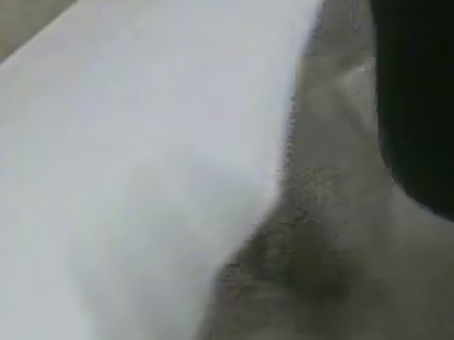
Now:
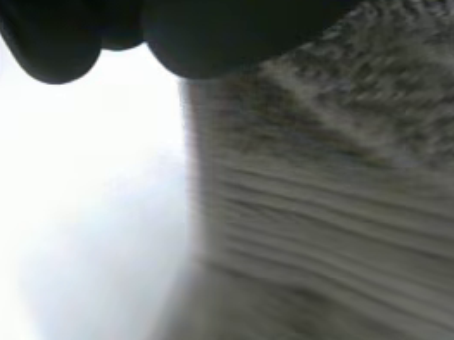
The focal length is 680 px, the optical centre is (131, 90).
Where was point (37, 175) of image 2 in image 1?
[178, 79]
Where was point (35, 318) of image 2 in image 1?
[176, 180]
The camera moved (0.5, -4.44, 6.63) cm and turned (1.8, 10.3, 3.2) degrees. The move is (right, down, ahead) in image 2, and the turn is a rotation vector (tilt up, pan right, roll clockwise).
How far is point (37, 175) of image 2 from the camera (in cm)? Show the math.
In image 1: (178, 79)
Lens distortion: small
Without the rotation = (178, 79) rotated by (-1.8, -10.3, -3.2) degrees = (55, 101)
Disparity in y = 101 − 175 = -74 px
Pixels from centre = 101 − 90 = 11 px
Depth = (focal length × move down − pixels from centre × move ahead) ÷ disparity = (680 × (-4.44) − 11 × 6.63) ÷ (-74) = (-3019.2 − 72.93) ÷ (-74) = -3092.13 ÷ (-74) = 41.8 cm
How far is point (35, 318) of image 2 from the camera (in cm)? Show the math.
In image 1: (176, 180)
Lens distortion: small
Without the rotation = (176, 180) rotated by (-1.8, -10.3, -3.2) degrees = (59, 203)
Disparity in y = 203 − 318 = -115 px
Pixels from centre = 203 − 90 = 113 px
Depth = (focal length × move down − pixels from centre × move ahead) ÷ disparity = (680 × (-4.44) − 113 × 6.63) ÷ (-115) = (-3019.2 − 749.19) ÷ (-115) = -3768.39 ÷ (-115) = 32.8 cm
